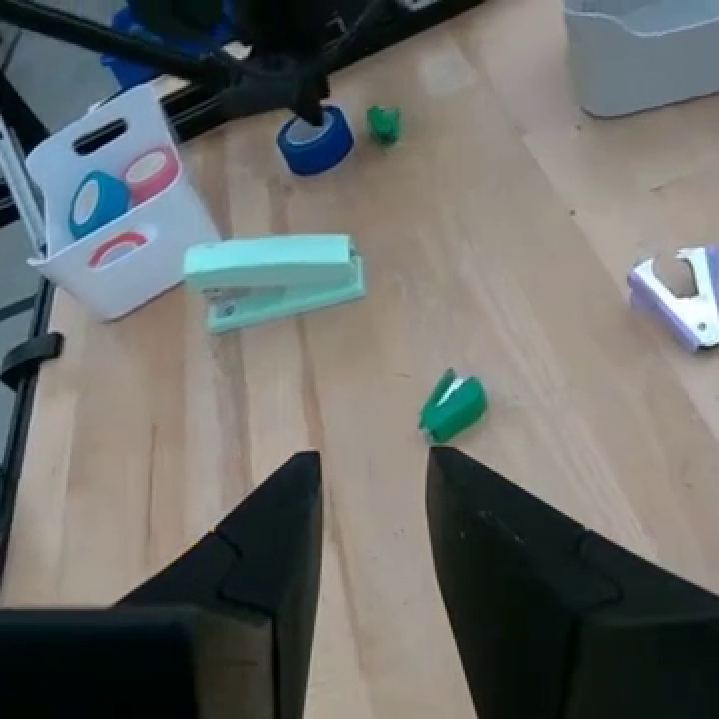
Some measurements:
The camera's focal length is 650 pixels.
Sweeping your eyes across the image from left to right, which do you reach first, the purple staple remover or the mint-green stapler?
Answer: the mint-green stapler
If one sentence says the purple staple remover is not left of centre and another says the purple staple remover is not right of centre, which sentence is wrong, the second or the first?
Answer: the second
